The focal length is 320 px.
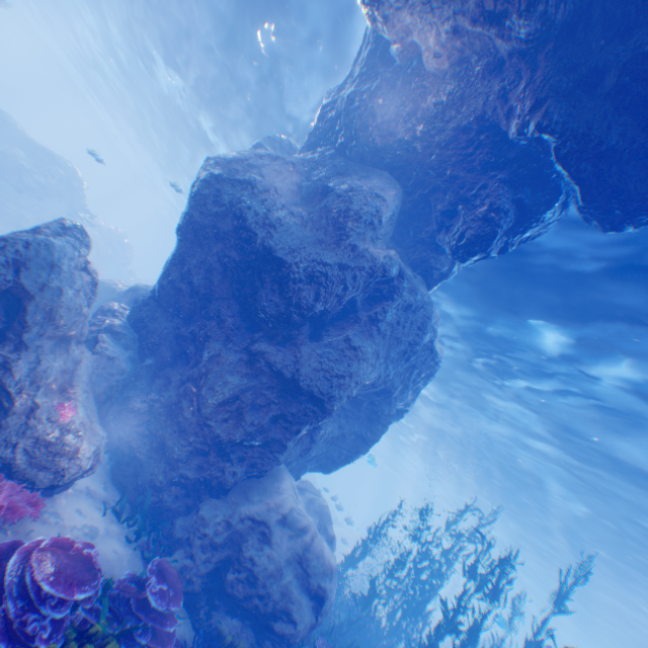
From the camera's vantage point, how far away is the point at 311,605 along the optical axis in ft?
24.3

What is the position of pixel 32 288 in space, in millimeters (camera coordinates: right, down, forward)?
(-5043, -623, 5613)

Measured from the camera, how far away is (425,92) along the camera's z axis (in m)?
6.99

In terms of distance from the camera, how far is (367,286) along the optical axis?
8570 millimetres

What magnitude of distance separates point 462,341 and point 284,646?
42.5 ft

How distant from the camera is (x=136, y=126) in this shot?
115ft

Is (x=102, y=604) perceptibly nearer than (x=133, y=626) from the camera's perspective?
No

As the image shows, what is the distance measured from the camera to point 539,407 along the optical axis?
47.4 feet

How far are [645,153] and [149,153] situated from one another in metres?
46.0

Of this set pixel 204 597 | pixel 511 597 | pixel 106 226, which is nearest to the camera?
pixel 204 597

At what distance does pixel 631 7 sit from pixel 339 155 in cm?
590

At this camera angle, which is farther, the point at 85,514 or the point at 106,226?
the point at 106,226

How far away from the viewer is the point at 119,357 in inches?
313

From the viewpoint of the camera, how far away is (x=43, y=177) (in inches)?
805

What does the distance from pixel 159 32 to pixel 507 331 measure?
78.5 ft

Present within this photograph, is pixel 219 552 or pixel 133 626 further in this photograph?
pixel 219 552

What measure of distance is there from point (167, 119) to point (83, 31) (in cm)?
1166

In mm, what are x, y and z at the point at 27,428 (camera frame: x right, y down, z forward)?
(-4788, 1694, 5238)

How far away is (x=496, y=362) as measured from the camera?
48.1 ft

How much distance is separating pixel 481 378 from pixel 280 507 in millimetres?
12644

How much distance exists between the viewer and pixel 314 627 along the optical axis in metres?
7.45

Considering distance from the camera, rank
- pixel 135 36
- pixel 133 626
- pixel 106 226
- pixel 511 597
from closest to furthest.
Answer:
1. pixel 133 626
2. pixel 511 597
3. pixel 135 36
4. pixel 106 226

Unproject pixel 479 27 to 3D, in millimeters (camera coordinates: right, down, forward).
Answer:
(2526, -4813, 5266)
